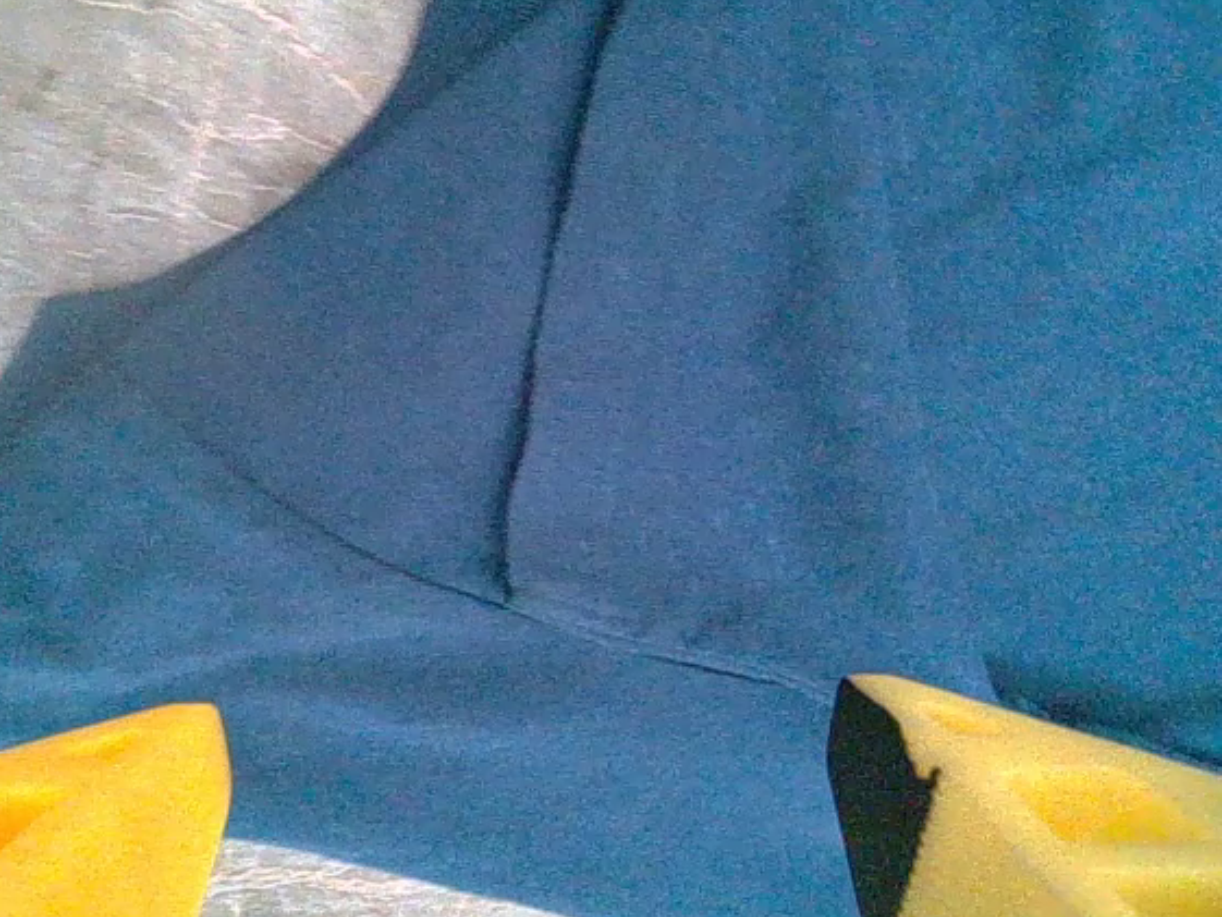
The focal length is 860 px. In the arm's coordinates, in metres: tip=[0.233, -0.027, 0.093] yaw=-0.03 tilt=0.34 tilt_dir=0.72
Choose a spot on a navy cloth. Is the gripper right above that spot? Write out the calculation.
Navy cloth: at (735, 345)
Where the gripper would land: (424, 489)
Gap right in the picture ≈ 0.067 m
Gap up in the picture ≈ 0.027 m
Picture right, in the arm's axes = (cos(yaw), sin(yaw)) = (cos(-0.03), sin(-0.03)) = (1.000, -0.030)
Picture up, in the arm's axes = (-sin(yaw), cos(yaw)) = (0.030, 1.000)
Move = gap right × picture right + gap up × picture up = 0.067 × (1.000, -0.030) + 0.027 × (0.030, 1.000) = (0.068, 0.025) m
New position = tip + move = (0.233, -0.027) + (0.068, 0.025) = (0.301, -0.002) m
Distance to move = √(0.068² + 0.025²) = 0.072 m
Lined up (within 0.02 m)? 0.072 ≥ 0.02, so no
